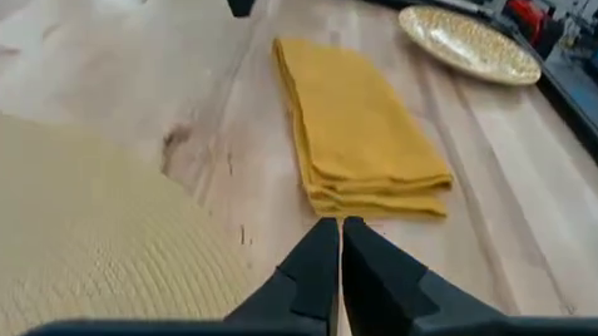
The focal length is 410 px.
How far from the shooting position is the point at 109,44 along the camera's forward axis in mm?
368

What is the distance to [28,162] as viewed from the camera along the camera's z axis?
24.4cm

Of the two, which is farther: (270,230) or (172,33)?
(172,33)

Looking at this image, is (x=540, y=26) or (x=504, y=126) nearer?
(x=504, y=126)

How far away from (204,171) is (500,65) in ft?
1.55

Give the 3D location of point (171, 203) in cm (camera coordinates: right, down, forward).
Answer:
(-7.9, 2.2, 25.0)

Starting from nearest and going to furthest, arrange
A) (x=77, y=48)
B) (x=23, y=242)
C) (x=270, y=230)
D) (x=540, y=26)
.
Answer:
(x=23, y=242) → (x=270, y=230) → (x=77, y=48) → (x=540, y=26)

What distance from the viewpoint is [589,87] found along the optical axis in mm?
2798

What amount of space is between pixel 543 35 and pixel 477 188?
8.795ft

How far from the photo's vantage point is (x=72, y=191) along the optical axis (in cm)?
23.7

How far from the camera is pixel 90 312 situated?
0.19 metres

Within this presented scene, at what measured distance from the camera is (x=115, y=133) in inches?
11.24

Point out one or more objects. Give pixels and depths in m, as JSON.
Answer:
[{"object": "napkin", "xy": [360, 137], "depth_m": 0.350}]

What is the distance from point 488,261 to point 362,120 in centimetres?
15.7

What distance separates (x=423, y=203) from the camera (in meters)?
0.32

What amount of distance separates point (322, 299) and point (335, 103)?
0.33 m

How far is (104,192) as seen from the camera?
0.797 ft

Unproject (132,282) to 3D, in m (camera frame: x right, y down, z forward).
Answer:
(-0.085, 0.059, 0.206)
